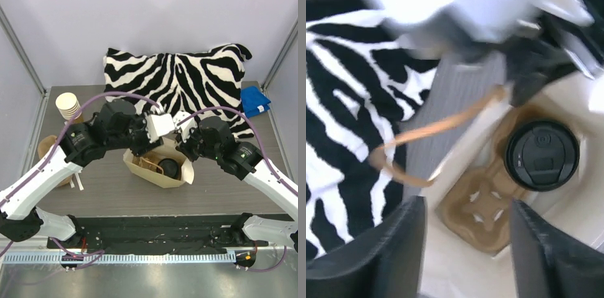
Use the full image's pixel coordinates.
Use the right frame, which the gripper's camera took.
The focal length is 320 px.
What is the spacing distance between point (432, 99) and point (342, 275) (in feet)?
1.659

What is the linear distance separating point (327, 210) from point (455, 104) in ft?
0.847

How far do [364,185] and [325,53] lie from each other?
0.647ft

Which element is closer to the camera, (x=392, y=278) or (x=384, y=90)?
(x=392, y=278)

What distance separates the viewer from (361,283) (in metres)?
0.063

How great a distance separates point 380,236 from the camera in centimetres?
9.5

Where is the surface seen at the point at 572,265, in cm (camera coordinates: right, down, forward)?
(2.6, 2.6, 6.7)

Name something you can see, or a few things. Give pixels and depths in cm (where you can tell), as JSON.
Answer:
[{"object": "brown cup carrier", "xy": [477, 206], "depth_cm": 44.3}, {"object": "coffee", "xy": [542, 154], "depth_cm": 36.1}, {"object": "twine handle", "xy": [416, 135]}]

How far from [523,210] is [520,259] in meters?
0.019

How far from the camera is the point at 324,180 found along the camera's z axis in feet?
1.511

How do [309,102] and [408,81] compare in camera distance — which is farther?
[408,81]

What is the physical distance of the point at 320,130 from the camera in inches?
17.53

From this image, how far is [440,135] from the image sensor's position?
0.535m

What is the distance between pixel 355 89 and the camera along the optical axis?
0.451m

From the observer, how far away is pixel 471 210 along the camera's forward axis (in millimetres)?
443

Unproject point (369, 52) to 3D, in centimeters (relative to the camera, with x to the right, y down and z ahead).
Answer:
(-12.0, -13.6, 45.9)

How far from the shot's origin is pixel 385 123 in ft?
1.728
